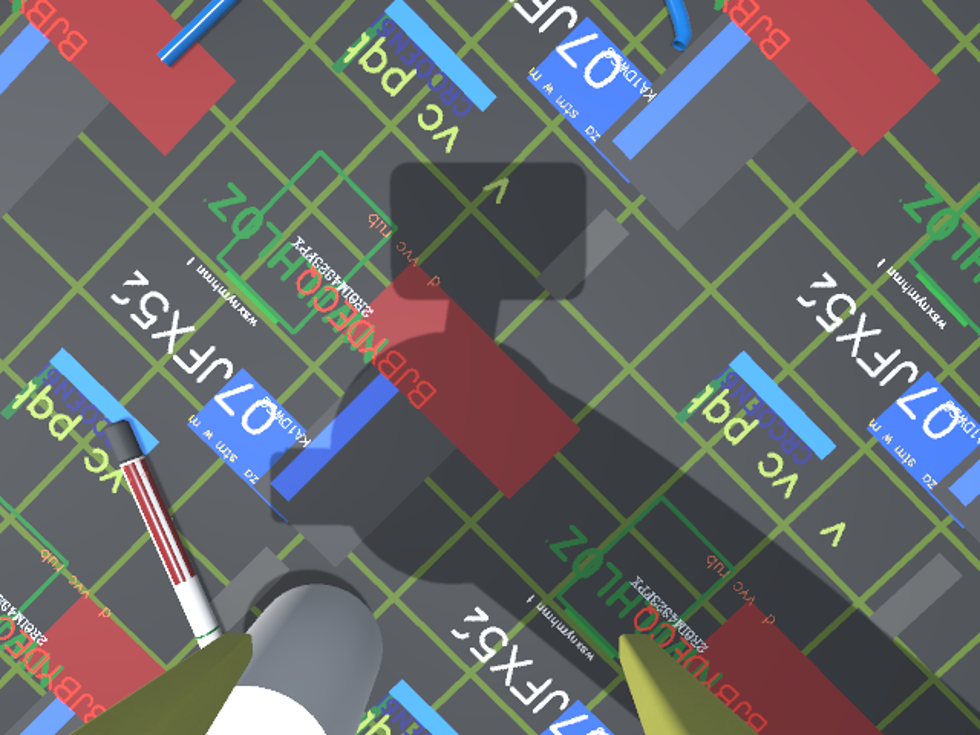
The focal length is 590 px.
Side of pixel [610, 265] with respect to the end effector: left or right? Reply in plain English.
Horizontally, pixel [610, 265] is offset from the gripper to the right.
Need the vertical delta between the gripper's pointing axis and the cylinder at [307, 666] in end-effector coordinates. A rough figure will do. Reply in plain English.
The TCP, moving up or down in the tool frame to center on the cylinder at [307, 666], needs to go 2 centimetres down.
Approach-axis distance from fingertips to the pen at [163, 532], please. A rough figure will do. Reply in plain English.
To be level with the pen at [163, 532], the gripper must still advance 7 centimetres.
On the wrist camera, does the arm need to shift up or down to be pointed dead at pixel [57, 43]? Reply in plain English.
The gripper, to aim squarely at pixel [57, 43], must move in the image up.
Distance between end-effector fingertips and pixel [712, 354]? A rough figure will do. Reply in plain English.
Right now, pixel [712, 354] is 12 centimetres from the gripper tips.
